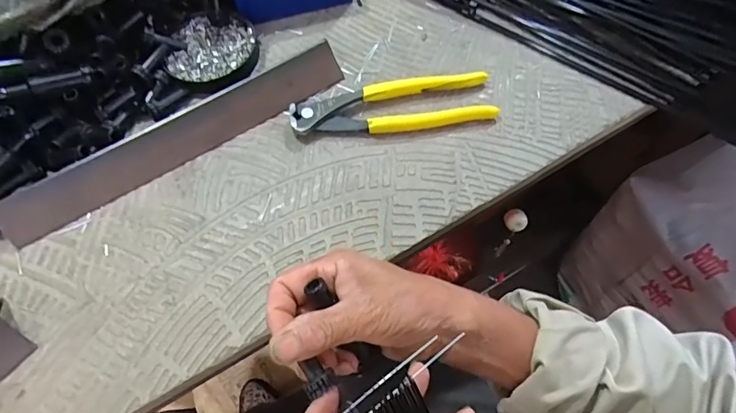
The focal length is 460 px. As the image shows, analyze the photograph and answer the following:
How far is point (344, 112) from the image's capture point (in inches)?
15.13

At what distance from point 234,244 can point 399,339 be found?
0.484 feet

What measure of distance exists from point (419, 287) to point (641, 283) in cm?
78.2

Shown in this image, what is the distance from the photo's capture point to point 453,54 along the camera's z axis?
411 mm

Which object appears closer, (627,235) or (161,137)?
(161,137)

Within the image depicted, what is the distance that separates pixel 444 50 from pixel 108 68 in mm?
281

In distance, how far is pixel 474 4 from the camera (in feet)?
1.406

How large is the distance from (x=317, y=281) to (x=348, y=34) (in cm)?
26.3

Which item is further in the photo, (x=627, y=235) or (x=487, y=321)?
(x=627, y=235)

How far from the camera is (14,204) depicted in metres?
0.331

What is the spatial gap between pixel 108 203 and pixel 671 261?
0.840 m

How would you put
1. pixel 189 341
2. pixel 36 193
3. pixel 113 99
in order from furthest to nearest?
pixel 113 99 → pixel 36 193 → pixel 189 341

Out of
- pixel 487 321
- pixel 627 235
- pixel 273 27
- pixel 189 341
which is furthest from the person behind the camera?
pixel 627 235

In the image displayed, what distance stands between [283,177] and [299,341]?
160mm

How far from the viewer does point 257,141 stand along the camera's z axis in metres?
0.374

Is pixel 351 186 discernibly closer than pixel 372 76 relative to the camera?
Yes

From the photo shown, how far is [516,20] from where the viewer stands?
423 mm

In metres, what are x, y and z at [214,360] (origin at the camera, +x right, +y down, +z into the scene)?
(-0.100, 0.100, 0.297)

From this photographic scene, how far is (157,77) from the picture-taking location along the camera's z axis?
39.0cm

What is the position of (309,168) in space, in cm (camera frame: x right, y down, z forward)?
(-4.6, -3.0, 36.0)

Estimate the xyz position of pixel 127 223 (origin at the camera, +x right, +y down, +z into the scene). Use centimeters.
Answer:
(-18.2, 1.3, 34.5)

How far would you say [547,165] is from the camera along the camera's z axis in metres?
0.357

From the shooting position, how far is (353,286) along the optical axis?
0.262 meters
